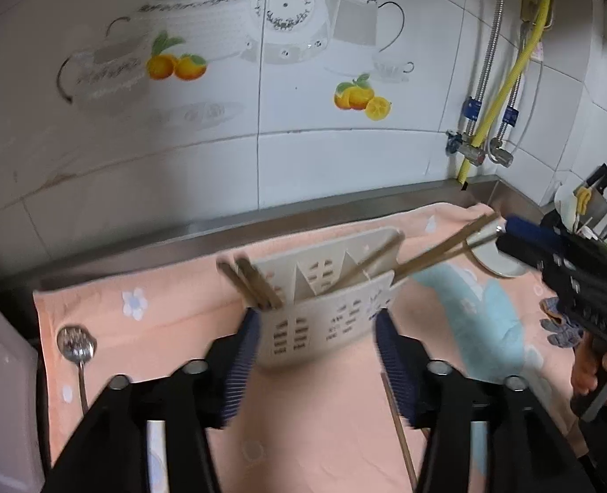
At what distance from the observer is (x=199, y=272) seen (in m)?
0.347

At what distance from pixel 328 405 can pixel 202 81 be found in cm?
39.1

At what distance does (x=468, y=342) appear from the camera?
351 millimetres

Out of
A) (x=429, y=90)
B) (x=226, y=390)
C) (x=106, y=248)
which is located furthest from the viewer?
(x=429, y=90)

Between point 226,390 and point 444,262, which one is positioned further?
point 444,262

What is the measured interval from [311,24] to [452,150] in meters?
0.370

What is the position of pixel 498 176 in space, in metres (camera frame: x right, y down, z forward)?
(0.529, -0.191, 0.587)

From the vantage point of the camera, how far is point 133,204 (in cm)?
28.7

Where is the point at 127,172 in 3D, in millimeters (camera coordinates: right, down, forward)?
(-205, -85, 259)

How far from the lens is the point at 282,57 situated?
0.252 metres

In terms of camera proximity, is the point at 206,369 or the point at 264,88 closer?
the point at 206,369

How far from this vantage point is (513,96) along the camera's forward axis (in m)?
0.378

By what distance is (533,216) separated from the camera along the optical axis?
0.509 m

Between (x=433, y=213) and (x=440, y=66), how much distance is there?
293 mm

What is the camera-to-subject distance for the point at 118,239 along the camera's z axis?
0.303 m

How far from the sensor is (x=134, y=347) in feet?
1.017

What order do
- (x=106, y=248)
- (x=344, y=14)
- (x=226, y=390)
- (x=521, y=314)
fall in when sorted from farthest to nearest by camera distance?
(x=521, y=314)
(x=106, y=248)
(x=344, y=14)
(x=226, y=390)

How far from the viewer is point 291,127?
317mm

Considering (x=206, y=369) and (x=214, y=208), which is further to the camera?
(x=214, y=208)

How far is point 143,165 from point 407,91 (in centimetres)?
37.7

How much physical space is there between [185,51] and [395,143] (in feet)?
1.103

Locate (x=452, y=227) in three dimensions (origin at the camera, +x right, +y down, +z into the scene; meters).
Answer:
(0.334, -0.043, 0.547)

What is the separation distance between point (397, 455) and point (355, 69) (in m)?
0.475
